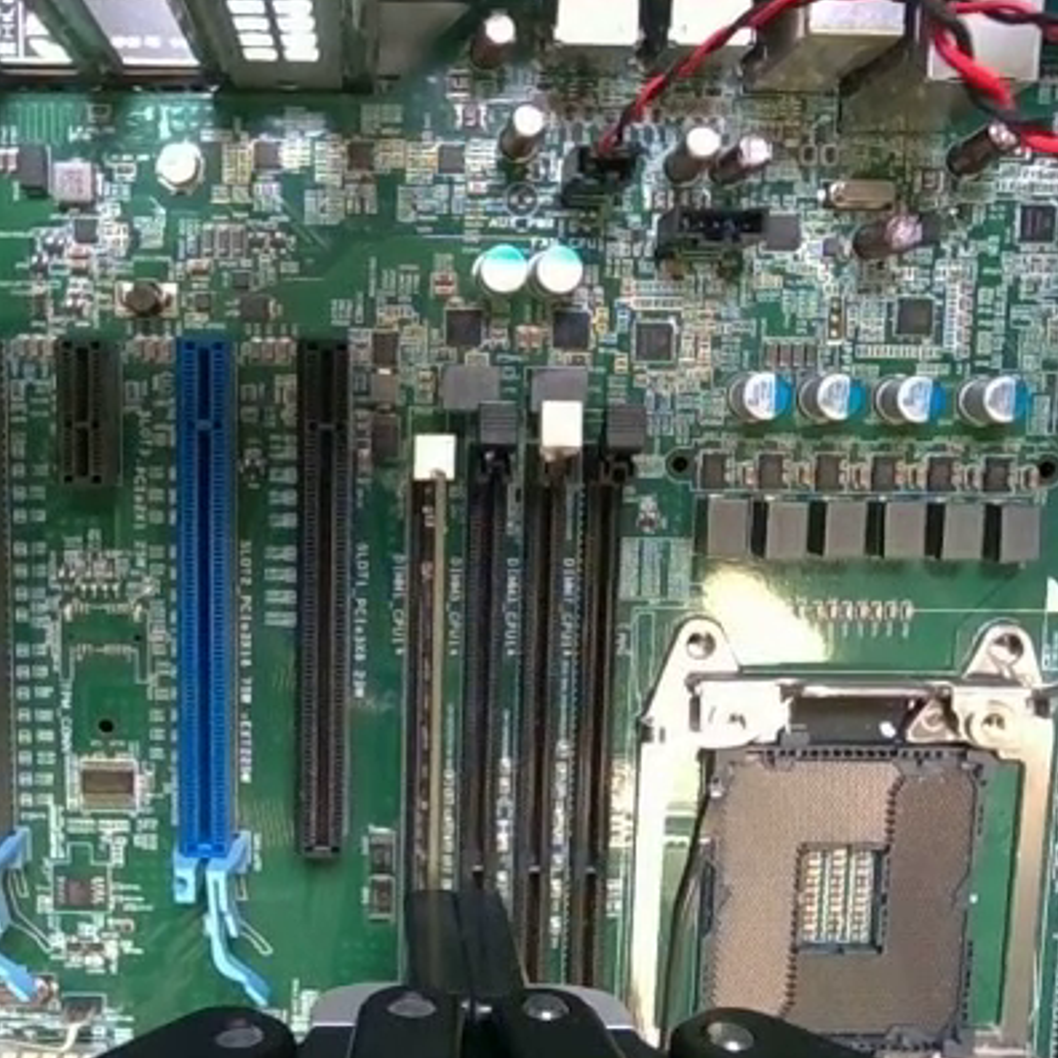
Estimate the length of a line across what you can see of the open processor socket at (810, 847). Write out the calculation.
Physical size ≈ 7.7 cm
Edges: (637, 837), (1042, 861)
Size in pixels = sqrt((1042 - 637)^2 + (861 - 837)^2) = 406 px
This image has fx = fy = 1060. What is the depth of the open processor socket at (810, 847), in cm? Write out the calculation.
Depth = focal length * physical size / size in pixels = 1060 * 7.7 / 406 = 20.1 cm
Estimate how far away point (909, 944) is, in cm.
19.5
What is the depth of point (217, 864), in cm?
18.2
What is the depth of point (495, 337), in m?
0.19
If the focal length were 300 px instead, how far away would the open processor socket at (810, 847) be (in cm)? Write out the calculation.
Depth = focal length * physical size / size in pixels = 300 * 7.7 / 406 = 5.7 cm
